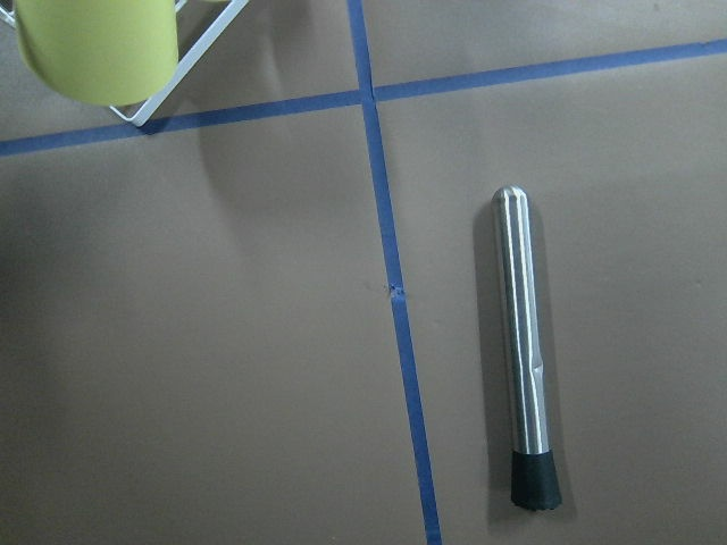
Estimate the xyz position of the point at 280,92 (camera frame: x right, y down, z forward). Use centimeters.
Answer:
(-5.6, -12.3, 35.5)

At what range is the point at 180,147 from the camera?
13.93 inches

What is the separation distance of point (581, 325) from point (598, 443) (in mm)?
82

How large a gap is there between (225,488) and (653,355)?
306mm

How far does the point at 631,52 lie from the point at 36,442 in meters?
0.481

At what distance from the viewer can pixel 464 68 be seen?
1.176 ft

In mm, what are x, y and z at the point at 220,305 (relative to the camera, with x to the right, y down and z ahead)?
(-96, 20, 355)

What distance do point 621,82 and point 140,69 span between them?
30.5 cm

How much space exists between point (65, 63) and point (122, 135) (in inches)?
4.58

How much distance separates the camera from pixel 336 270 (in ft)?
1.172

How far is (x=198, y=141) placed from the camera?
35.4 centimetres

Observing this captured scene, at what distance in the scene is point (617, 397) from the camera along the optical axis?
1.188 ft

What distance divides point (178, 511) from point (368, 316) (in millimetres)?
183

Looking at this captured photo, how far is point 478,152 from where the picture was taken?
14.13 inches

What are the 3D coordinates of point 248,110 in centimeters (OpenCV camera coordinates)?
(-7.8, -11.1, 35.5)

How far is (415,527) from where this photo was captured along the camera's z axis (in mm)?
360

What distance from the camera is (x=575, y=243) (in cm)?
36.1

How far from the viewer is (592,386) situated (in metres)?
0.362
